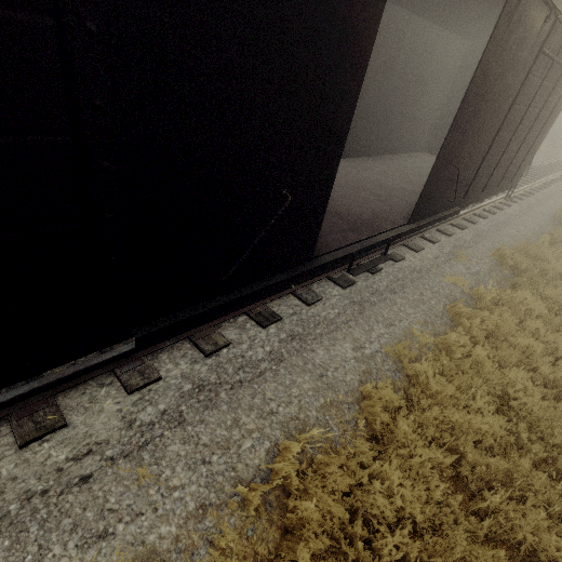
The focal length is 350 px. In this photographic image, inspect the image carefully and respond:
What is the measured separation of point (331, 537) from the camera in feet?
11.3

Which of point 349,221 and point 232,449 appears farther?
point 349,221

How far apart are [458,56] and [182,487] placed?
14.0 metres

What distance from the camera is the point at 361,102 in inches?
360

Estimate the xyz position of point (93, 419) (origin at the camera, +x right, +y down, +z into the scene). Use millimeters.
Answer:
(-1935, 1438, 3426)

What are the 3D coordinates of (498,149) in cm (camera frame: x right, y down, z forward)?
(484, -290, 806)

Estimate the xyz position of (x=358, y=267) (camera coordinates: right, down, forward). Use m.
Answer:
(1.16, -0.19, 5.32)

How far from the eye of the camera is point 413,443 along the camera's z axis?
4.05m

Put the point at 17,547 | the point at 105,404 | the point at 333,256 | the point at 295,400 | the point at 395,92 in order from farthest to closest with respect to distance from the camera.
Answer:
1. the point at 395,92
2. the point at 333,256
3. the point at 295,400
4. the point at 105,404
5. the point at 17,547

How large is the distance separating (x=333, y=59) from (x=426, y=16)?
27.5 ft

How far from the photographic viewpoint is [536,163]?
80.9ft

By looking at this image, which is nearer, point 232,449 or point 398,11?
point 232,449

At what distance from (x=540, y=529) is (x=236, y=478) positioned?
3.28 m

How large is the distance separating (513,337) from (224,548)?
6.68 meters

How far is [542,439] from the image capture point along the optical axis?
509 cm

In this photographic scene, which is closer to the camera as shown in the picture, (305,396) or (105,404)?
(105,404)

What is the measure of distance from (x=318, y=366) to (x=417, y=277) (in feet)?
13.3

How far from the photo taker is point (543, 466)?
4.55m

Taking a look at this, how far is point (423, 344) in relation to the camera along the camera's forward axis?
6.08 metres

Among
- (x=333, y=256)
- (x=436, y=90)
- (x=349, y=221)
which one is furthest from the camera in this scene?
(x=436, y=90)

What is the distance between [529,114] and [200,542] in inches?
406

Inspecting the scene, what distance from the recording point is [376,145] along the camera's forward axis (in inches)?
422

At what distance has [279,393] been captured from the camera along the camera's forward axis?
172 inches
